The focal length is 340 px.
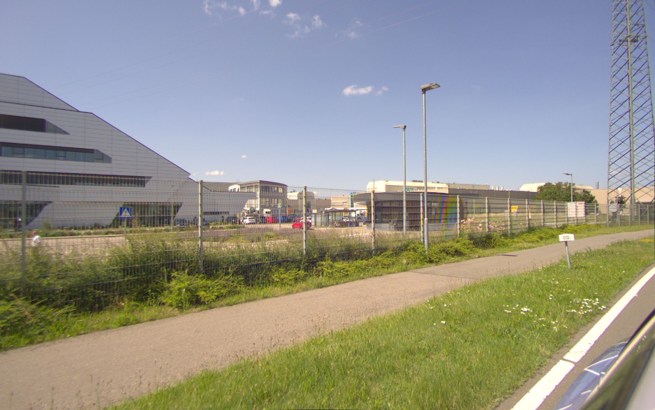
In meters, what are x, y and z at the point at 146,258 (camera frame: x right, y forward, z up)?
(-3.05, 5.87, -0.95)

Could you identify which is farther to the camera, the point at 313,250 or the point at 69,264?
the point at 313,250

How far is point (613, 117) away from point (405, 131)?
161 feet

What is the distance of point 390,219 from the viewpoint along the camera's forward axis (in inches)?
401

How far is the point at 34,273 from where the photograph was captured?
5186 millimetres

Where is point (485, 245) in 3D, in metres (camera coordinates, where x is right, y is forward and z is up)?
(6.87, 14.28, -1.79)

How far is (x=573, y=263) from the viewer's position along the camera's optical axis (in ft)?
26.2

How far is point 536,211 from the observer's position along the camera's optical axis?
1870 centimetres

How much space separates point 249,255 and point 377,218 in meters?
4.10

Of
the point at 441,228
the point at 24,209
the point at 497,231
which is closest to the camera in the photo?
the point at 24,209

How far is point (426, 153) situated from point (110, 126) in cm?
6330

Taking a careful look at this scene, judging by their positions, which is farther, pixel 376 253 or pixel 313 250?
pixel 376 253

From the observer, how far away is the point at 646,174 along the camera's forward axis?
4335 centimetres

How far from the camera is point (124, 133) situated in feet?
195

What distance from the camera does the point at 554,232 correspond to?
18.0 meters

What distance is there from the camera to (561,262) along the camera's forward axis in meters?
8.45

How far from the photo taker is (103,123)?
5783 centimetres

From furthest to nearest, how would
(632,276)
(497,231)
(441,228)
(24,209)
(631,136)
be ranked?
(631,136) > (497,231) > (441,228) > (632,276) > (24,209)

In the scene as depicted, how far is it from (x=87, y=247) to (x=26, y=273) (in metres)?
1.10

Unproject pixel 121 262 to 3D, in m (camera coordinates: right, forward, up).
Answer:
(-3.31, 5.57, -0.98)

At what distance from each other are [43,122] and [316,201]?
64.3m

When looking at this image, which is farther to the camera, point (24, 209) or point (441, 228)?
point (441, 228)

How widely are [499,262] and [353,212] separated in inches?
178
